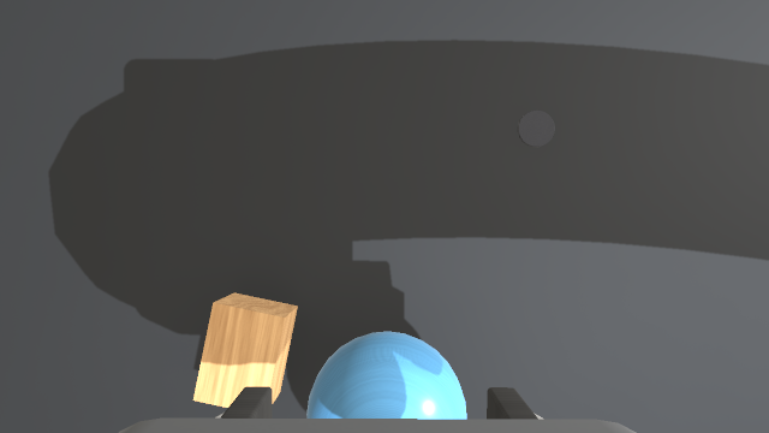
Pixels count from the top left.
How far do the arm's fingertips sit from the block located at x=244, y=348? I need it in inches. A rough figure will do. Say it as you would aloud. three inches
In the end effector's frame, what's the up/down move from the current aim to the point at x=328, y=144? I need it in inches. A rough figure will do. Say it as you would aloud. four inches up
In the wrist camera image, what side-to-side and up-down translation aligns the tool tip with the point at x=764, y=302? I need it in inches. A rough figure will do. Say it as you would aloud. eight inches to the right, one inch up
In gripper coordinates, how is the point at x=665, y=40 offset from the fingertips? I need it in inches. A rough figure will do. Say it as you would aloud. six inches to the right, six inches up, three inches forward
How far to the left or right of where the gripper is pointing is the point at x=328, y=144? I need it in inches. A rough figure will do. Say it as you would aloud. one inch to the left
